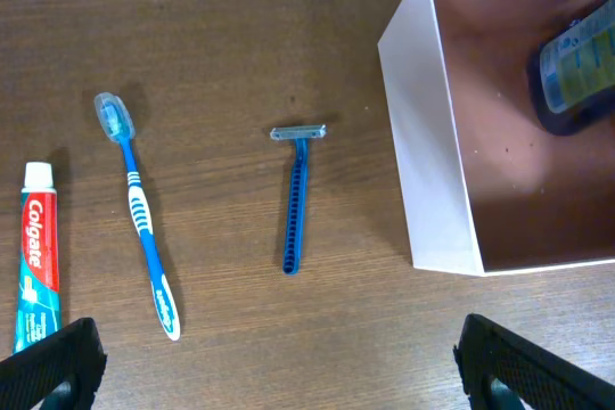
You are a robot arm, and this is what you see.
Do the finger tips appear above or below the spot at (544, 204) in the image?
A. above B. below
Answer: B
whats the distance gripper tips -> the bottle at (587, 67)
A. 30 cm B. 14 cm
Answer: A
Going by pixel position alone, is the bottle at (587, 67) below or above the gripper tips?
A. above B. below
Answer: A
